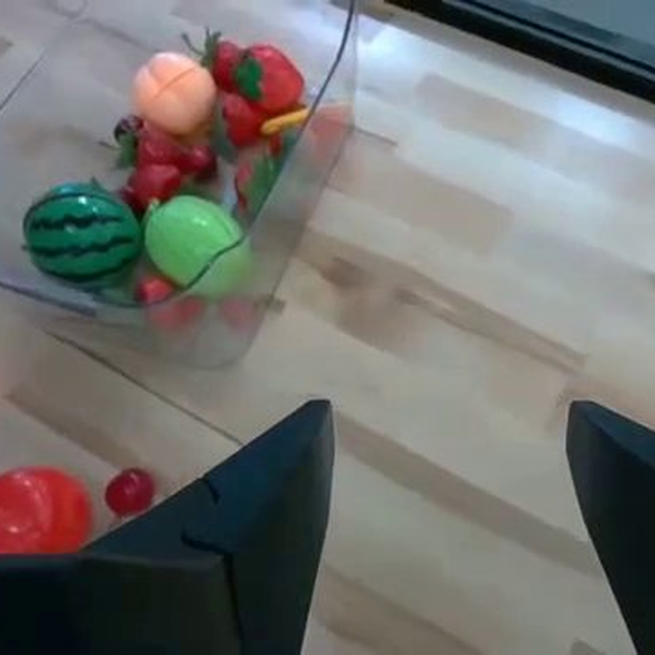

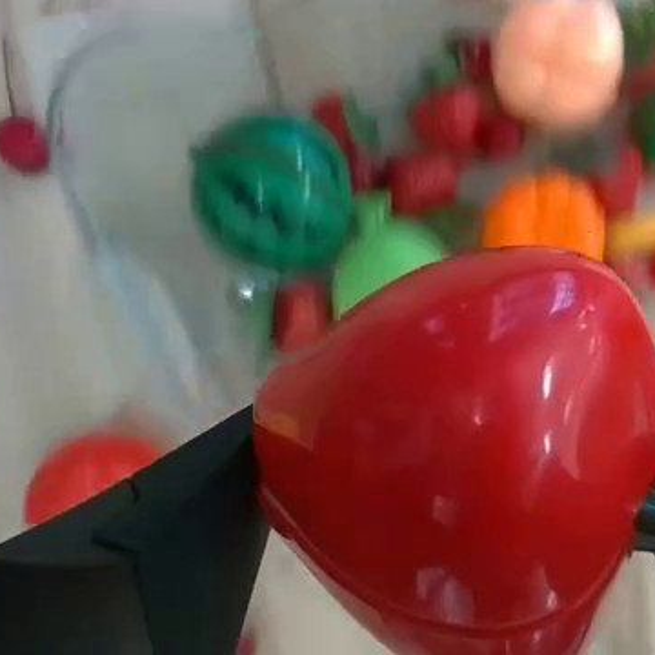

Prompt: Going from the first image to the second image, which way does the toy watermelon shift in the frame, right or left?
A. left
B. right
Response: B. right

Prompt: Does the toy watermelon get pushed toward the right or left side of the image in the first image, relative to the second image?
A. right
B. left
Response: B. left

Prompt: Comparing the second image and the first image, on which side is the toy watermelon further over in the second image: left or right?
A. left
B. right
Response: B. right

